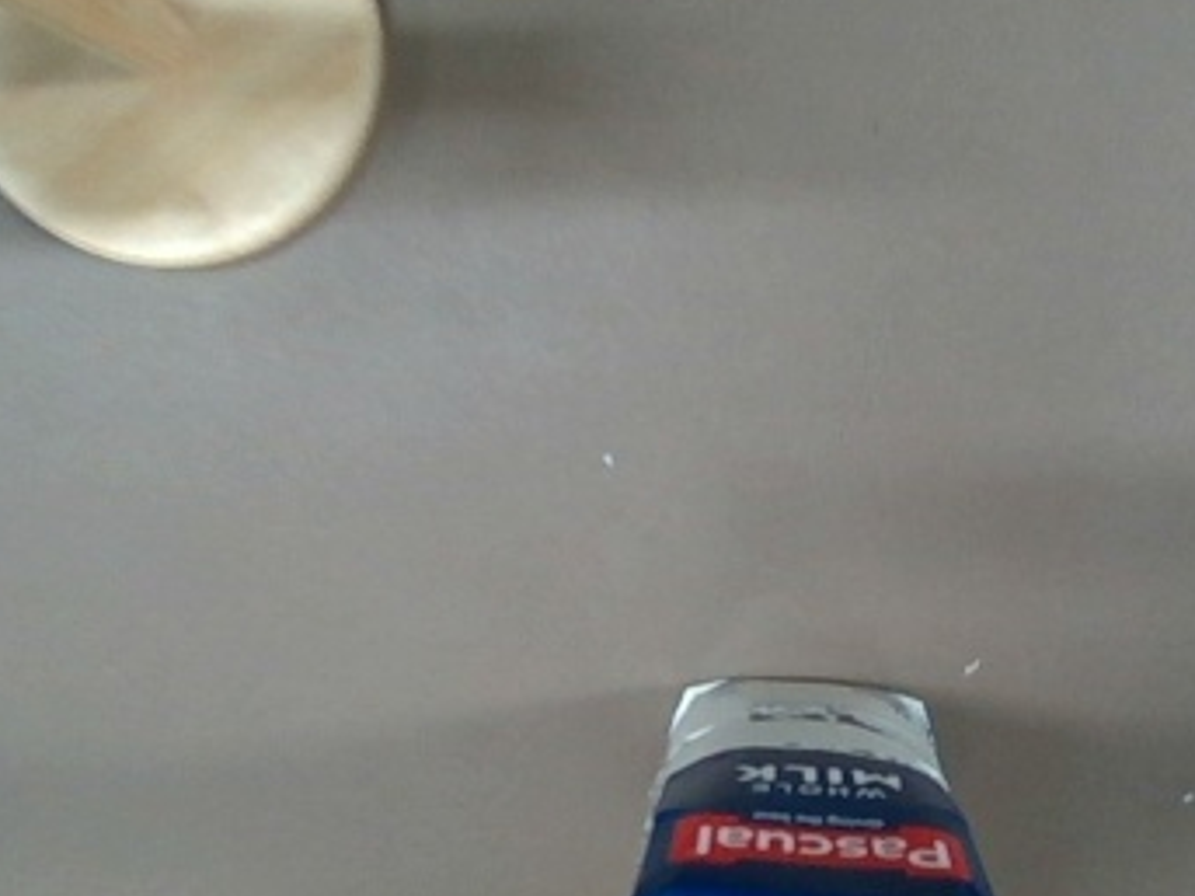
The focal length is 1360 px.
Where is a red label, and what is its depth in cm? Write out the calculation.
Pixel: (712, 841)
Edge pixels: (674, 836), (966, 855)
Apparent size = √((966 − 674)² + (855 − 836)²) = 293 px
Real size ≈ 5.8 cm
Depth = focal length × real size / apparent size = 1360 × 5.8 / 293 = 26.9 cm
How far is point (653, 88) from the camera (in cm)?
39.5
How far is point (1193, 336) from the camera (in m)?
0.409
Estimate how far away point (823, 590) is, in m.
0.423
